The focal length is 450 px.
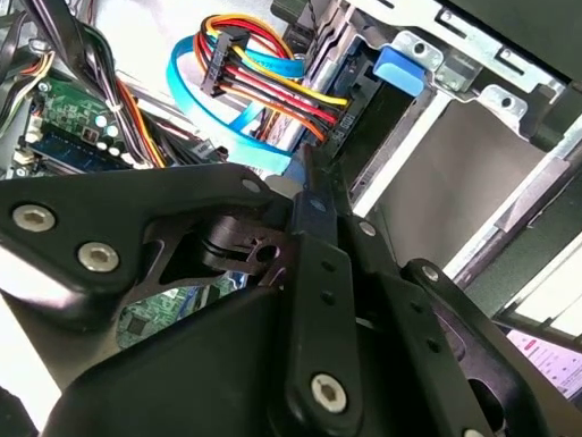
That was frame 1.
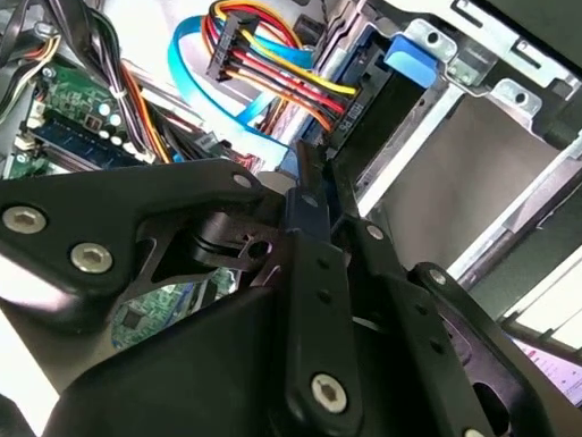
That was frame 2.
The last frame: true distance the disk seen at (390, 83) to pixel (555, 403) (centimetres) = 10.4
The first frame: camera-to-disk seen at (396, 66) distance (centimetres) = 14.1
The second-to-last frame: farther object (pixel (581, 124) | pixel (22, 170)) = pixel (22, 170)
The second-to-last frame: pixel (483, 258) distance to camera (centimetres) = 16.8
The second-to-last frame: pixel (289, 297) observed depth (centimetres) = 8.4
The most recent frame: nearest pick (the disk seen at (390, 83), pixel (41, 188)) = pixel (41, 188)
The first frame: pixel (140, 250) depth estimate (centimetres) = 7.9
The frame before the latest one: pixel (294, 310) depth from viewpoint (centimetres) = 8.0
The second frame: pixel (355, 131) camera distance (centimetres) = 16.2
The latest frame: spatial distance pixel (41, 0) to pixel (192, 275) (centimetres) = 16.0
